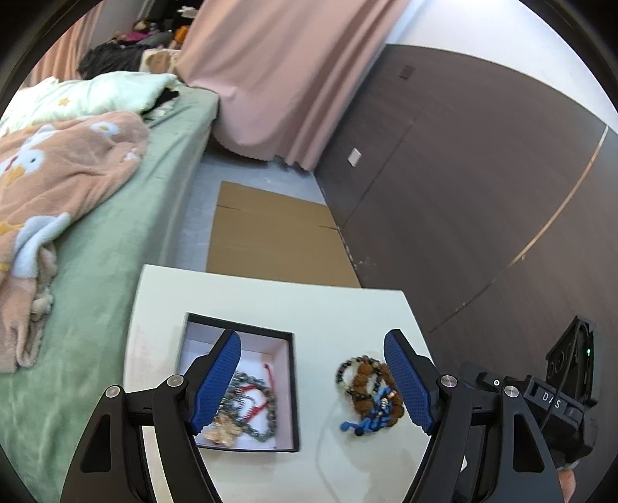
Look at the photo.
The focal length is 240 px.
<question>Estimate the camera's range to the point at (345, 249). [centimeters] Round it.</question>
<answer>124</answer>
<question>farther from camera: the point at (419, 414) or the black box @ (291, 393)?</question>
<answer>black box @ (291, 393)</answer>
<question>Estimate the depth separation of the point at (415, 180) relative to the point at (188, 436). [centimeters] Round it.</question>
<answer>80</answer>
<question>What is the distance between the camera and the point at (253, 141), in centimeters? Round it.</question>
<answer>125</answer>
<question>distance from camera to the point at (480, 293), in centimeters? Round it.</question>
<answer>58</answer>
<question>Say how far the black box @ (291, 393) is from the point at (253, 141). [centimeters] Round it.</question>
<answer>141</answer>
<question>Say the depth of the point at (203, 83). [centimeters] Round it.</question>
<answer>91</answer>
